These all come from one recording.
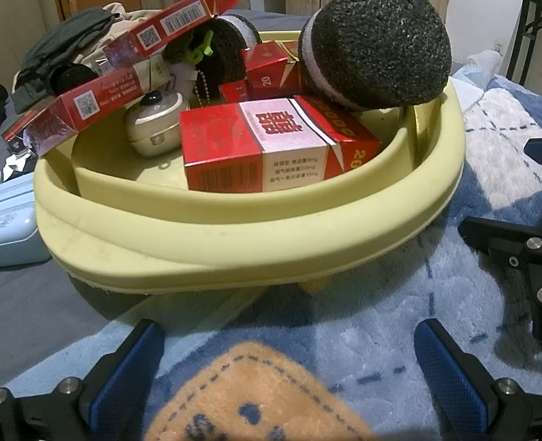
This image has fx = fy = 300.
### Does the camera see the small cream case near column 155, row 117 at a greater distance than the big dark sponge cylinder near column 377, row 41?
Yes

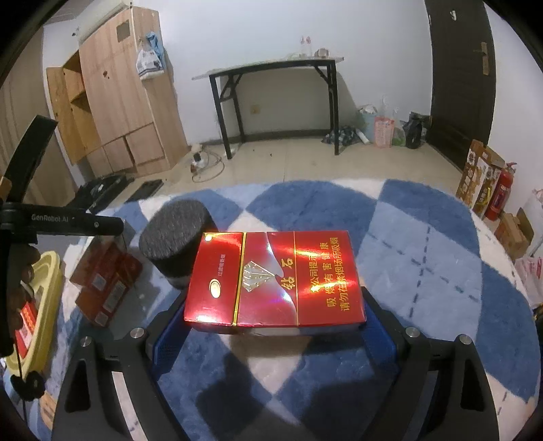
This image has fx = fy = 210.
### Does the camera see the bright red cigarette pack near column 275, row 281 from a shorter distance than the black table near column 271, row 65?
Yes

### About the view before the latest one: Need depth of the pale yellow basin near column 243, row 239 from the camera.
Approximately 8.0 cm

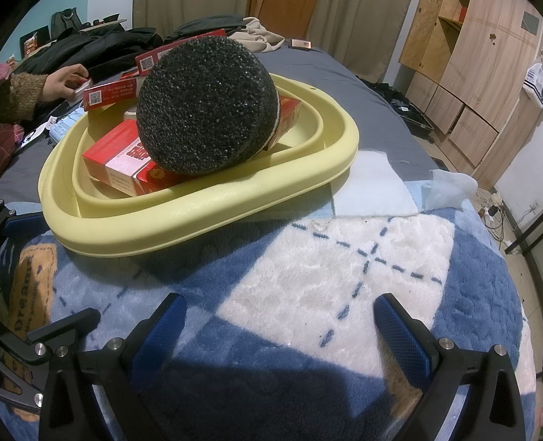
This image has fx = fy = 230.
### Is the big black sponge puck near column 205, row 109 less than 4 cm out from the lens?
No

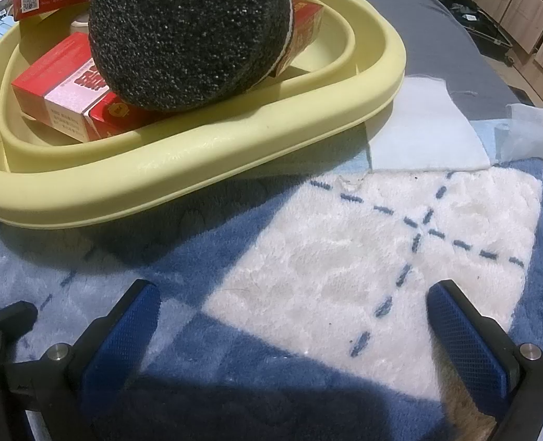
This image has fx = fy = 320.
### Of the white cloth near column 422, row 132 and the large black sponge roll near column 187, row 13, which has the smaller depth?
The large black sponge roll

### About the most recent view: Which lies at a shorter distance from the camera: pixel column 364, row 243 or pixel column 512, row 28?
Pixel column 364, row 243

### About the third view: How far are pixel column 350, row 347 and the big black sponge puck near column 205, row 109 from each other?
Approximately 13.1 cm

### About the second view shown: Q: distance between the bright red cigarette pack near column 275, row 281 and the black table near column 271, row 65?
Approximately 149.7 cm

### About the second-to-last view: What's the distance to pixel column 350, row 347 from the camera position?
Approximately 9.8 cm

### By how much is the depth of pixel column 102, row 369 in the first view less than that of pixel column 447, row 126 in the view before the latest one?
111.4 cm

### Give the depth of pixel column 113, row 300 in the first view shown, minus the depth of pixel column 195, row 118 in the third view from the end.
-151.5 cm

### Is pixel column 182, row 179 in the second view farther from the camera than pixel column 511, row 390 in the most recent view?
Yes

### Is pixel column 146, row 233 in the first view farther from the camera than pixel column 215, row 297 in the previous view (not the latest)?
No

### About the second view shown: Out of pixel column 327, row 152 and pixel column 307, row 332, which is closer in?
Pixel column 307, row 332

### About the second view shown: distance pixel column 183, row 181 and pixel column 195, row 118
Approximately 74.1 cm

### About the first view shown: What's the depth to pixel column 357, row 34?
Approximately 9.8 cm

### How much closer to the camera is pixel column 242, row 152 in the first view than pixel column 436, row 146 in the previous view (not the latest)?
122.5 cm

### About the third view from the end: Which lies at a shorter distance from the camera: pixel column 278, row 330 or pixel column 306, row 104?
Pixel column 278, row 330

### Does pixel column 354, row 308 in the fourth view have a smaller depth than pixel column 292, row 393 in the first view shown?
No

